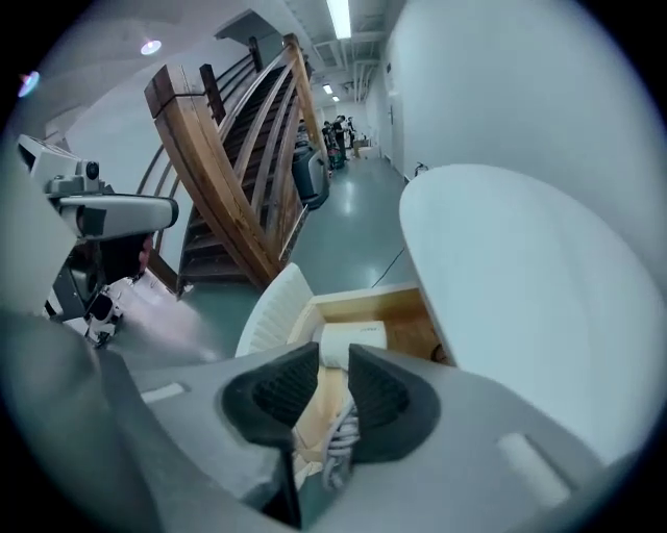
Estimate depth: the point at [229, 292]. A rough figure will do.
1161 mm
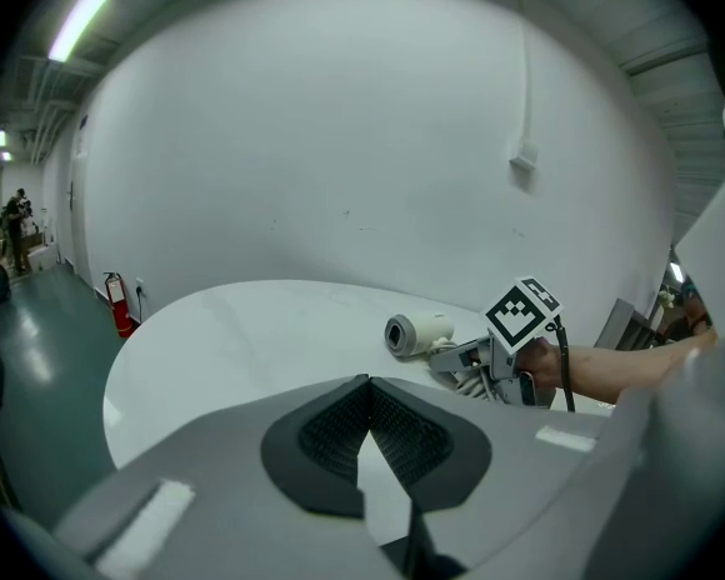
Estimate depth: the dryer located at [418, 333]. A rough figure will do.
302 mm
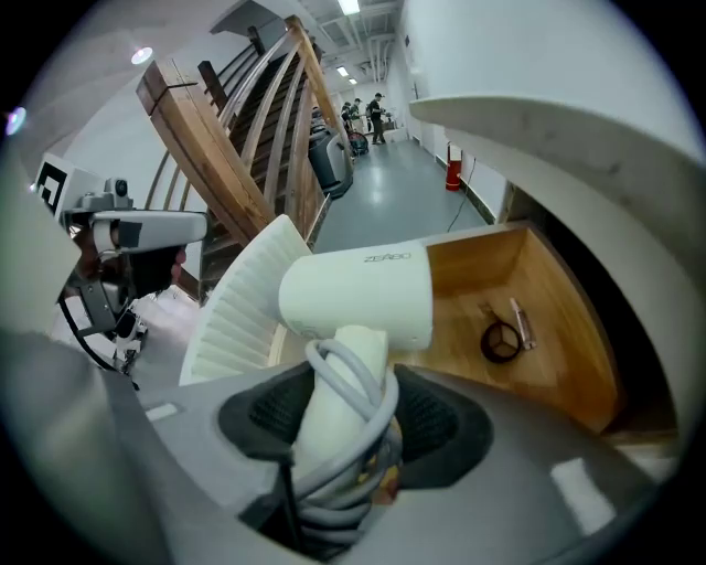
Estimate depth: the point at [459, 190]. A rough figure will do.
1328 mm
